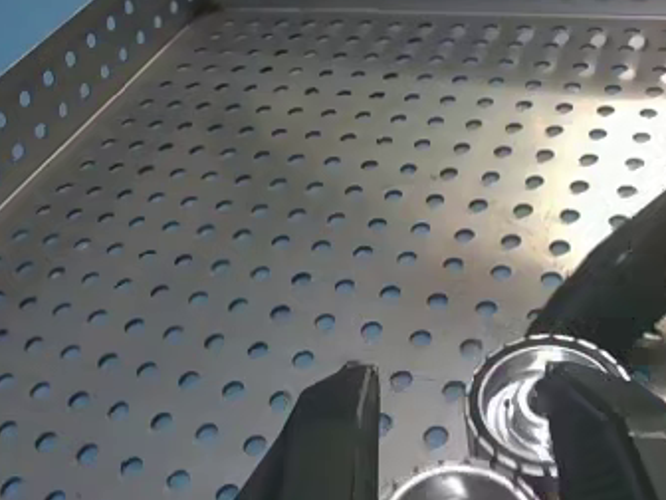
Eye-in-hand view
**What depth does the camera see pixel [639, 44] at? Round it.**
roughly 30 cm

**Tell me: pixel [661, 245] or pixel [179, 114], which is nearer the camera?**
pixel [661, 245]

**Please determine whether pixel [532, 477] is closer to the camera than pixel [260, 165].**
yes

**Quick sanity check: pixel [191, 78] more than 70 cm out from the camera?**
no

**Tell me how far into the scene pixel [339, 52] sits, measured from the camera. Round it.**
roughly 35 cm

